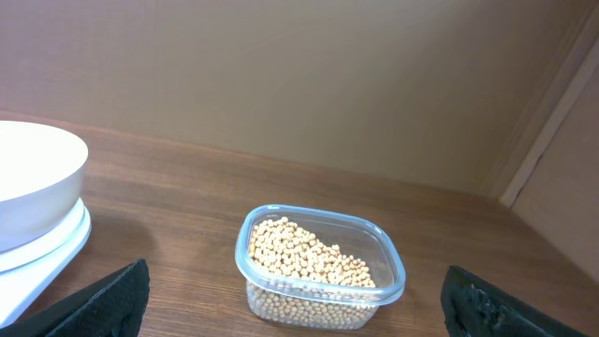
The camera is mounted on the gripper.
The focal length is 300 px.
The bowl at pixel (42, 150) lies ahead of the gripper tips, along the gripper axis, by 23.6 centimeters.
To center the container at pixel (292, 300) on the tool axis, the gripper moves 0.4 centimeters left and 14.3 centimeters down.
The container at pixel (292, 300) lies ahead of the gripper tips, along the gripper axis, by 11.9 centimeters.
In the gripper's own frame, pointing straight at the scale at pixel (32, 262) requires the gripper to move down.
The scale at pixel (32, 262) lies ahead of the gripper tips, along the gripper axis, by 13.3 centimeters.
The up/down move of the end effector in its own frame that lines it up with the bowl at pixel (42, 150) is 4.9 centimeters down.
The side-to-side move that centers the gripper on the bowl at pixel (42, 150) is 28.2 centimeters left.
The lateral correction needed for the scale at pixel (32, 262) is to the left.
